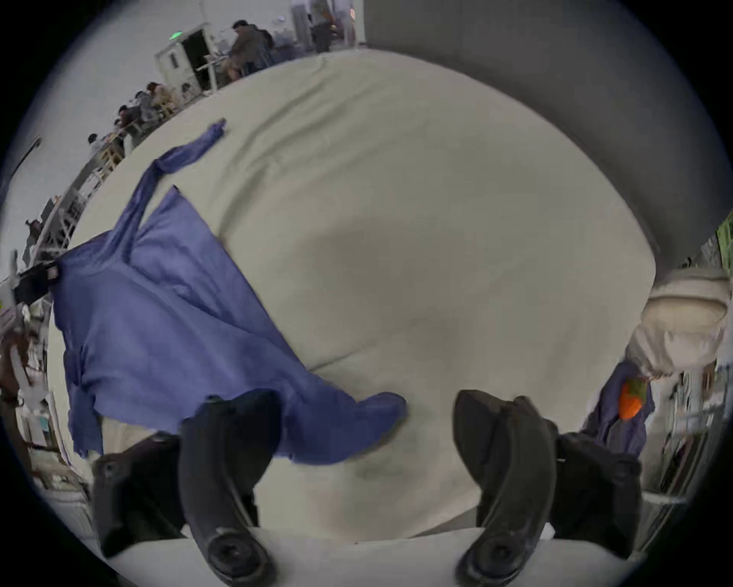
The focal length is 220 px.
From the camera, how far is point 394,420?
0.12m

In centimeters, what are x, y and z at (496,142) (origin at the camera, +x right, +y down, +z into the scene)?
(17.9, -20.8, 21.5)

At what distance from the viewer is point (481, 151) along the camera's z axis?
20.4 centimetres

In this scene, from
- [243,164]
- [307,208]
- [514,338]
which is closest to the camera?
[514,338]

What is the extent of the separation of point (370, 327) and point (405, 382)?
4.1 cm

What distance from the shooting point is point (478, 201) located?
0.567 ft

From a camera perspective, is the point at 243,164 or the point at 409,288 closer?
the point at 409,288

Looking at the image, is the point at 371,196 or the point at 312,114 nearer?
the point at 371,196

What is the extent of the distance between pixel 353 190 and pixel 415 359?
150 millimetres

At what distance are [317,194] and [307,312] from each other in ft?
0.36

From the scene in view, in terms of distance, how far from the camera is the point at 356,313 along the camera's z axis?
0.465 ft

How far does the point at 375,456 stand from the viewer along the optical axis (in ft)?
0.40

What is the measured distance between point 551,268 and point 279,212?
0.25 metres

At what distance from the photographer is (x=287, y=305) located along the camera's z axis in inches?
5.74

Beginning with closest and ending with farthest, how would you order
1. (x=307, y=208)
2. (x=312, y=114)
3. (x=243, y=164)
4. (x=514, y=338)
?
1. (x=514, y=338)
2. (x=307, y=208)
3. (x=243, y=164)
4. (x=312, y=114)

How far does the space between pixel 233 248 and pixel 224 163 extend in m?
0.17

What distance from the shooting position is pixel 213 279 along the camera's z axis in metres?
0.16

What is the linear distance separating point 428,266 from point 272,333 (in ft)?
0.39

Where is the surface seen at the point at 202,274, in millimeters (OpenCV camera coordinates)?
(-146, -17, 158)

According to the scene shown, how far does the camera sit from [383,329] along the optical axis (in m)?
0.14

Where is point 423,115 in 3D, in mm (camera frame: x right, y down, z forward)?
(83, -259, 240)

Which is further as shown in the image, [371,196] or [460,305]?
[371,196]

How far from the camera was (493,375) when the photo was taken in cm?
12.2
